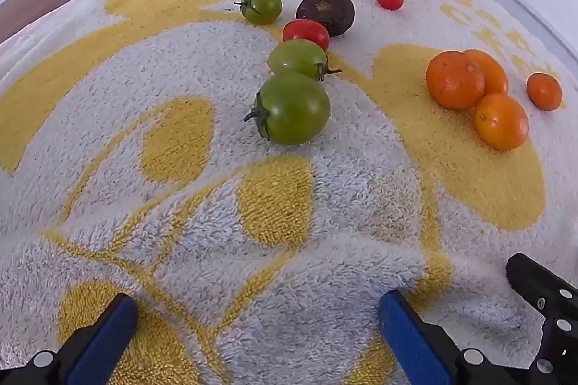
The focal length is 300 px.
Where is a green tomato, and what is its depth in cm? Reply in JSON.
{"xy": [291, 107], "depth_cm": 11.6}
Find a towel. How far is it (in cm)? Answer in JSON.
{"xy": [113, 168], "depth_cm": 13.6}
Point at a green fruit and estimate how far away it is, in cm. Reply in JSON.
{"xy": [305, 57], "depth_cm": 13.7}
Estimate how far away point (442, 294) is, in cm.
10.5
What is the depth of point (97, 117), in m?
0.151
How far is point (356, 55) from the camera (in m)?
0.168
